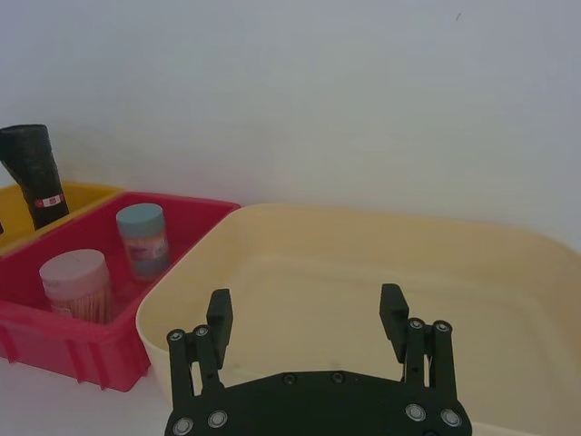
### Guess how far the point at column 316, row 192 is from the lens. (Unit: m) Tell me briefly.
The point at column 316, row 192 appears at a camera distance of 0.437 meters.

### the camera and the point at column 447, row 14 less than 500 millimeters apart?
Yes.

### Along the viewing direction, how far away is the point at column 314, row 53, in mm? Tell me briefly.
The camera is separated from the point at column 314, row 53 by 380 millimeters.

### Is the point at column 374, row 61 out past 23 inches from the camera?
No.

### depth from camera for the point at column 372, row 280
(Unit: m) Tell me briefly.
The estimated depth of the point at column 372, row 280 from the camera is 0.409 meters.

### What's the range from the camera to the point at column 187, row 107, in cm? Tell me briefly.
From the lens, the point at column 187, row 107 is about 44.1 centimeters away.

